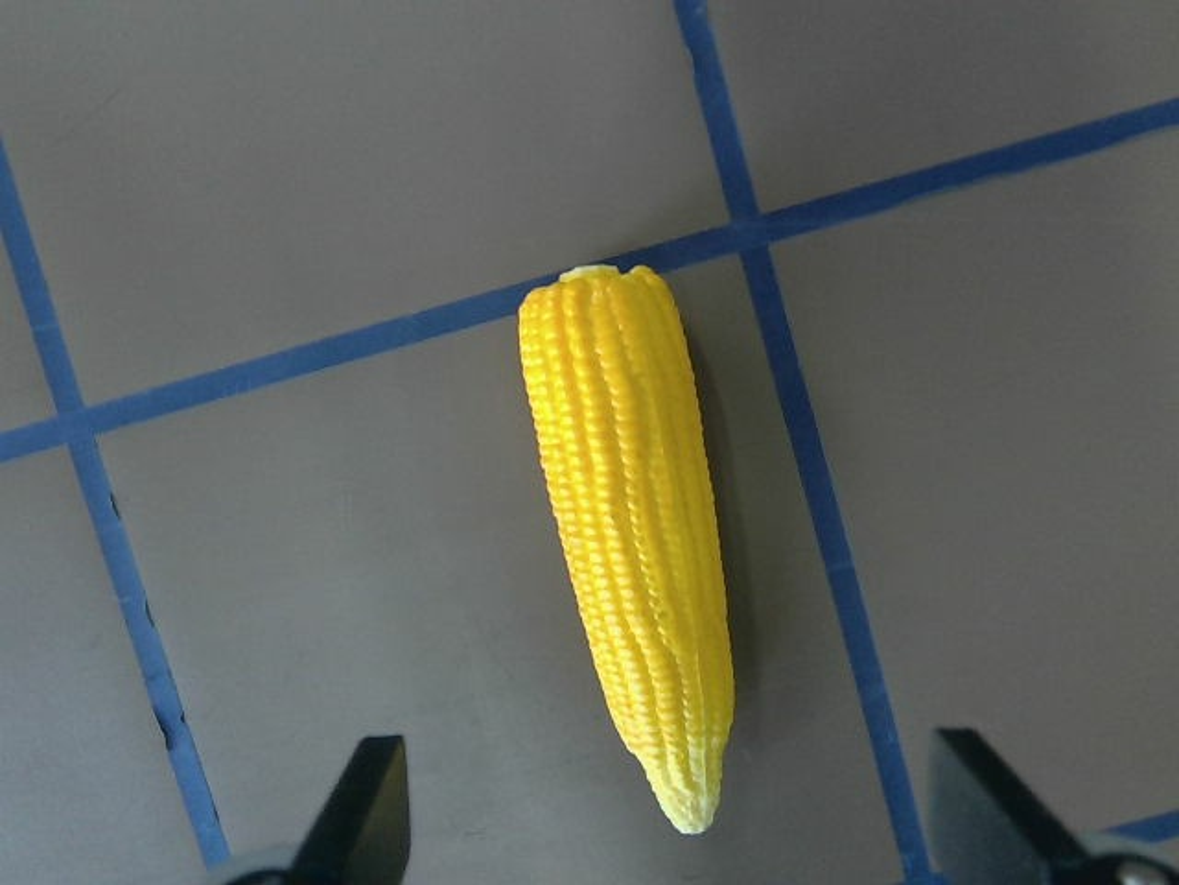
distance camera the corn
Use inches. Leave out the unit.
9.7
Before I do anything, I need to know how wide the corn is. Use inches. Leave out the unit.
1.9
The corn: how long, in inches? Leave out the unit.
7.2
